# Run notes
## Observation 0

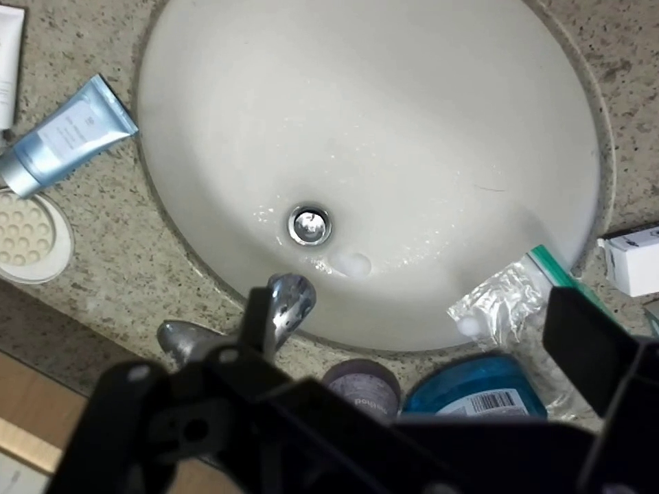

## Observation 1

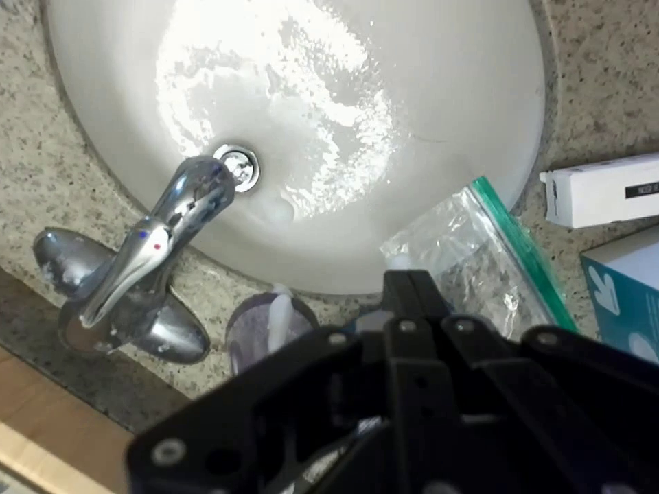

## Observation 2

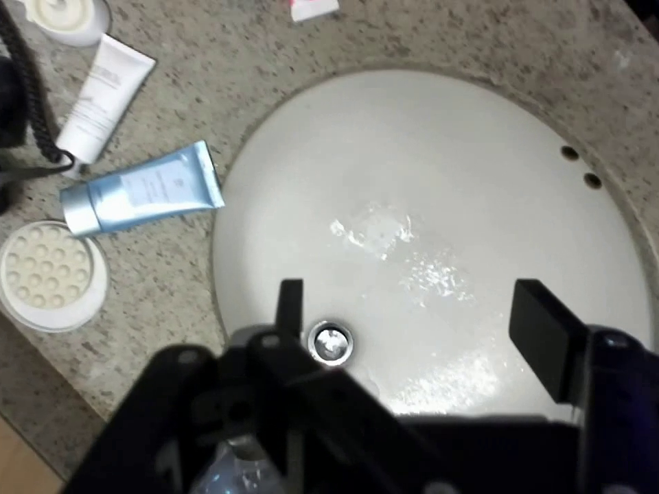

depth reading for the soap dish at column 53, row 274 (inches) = 16
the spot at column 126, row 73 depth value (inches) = 15
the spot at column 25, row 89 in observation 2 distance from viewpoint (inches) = 15
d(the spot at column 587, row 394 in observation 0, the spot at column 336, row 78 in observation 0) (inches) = 13
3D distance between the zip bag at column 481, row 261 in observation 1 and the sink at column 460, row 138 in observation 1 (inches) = 4
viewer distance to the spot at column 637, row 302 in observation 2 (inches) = 17
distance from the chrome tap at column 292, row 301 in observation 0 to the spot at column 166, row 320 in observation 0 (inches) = 6
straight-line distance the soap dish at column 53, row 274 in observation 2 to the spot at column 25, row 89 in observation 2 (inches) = 6
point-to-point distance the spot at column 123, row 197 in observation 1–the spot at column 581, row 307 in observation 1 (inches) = 16
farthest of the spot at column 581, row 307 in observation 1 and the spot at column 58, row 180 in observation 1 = spot at column 581, row 307 in observation 1
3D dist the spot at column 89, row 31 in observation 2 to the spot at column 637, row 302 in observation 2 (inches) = 19
